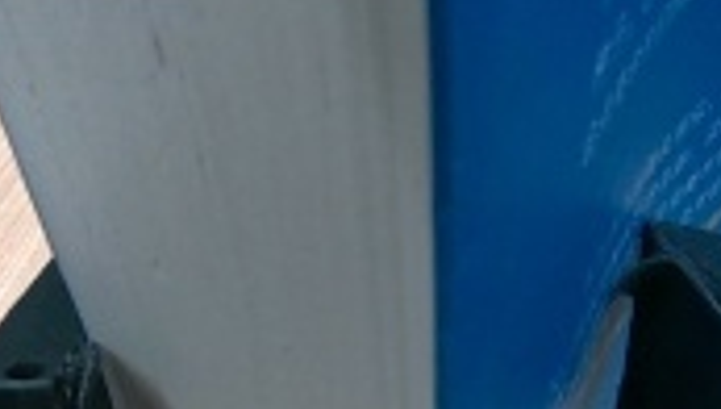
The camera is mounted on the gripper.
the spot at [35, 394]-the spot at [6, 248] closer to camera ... The spot at [35, 394].
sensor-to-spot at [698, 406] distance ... 0.09 meters.
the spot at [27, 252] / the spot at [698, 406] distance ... 0.21 meters.
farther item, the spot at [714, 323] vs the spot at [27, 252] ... The spot at [27, 252].
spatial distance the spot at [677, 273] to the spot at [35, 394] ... 0.06 meters.
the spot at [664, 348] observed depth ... 0.09 meters.
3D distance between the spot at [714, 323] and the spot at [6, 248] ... 0.21 meters.
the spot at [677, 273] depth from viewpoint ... 0.09 meters.
